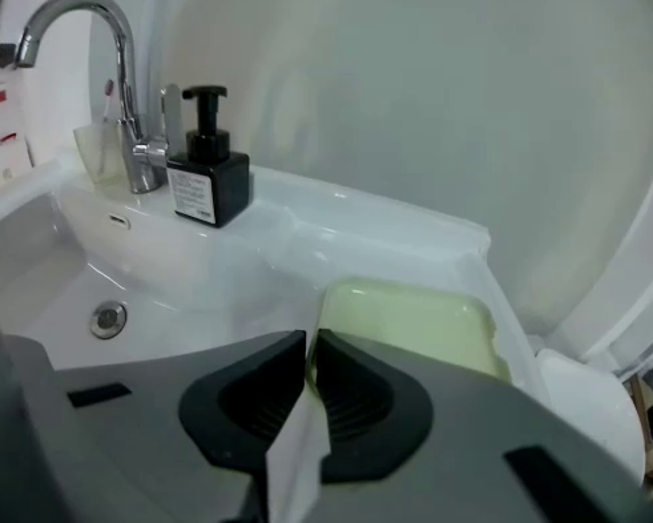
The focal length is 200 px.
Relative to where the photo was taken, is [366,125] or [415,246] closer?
[415,246]

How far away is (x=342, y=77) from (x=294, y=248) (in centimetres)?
30.1

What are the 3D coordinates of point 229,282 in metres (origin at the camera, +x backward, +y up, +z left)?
(-0.212, -0.026, 0.108)

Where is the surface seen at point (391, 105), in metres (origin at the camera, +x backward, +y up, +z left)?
(-0.274, 0.261, -0.115)

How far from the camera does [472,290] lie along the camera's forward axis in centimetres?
21.7

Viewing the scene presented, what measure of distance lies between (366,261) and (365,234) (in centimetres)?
4.2

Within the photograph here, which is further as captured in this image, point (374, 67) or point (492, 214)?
point (492, 214)

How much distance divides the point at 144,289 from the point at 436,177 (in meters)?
0.531

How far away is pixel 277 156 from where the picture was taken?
1.172 ft

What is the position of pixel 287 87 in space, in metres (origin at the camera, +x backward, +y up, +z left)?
(-0.274, 0.308, 0.067)

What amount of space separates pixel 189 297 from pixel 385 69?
45.5 centimetres

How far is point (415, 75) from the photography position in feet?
0.765

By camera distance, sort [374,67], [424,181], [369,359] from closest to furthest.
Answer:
[369,359] → [374,67] → [424,181]

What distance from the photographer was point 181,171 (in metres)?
0.158

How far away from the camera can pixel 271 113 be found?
0.308 metres

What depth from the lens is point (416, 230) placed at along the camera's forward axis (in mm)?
251

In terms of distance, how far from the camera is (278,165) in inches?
14.48

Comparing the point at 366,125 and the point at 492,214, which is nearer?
the point at 366,125

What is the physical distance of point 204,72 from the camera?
0.257 metres

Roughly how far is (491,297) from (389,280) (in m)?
0.136

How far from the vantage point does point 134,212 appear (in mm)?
194

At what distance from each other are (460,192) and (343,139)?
0.257 m

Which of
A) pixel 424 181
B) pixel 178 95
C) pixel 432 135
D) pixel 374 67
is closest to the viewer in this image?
pixel 178 95
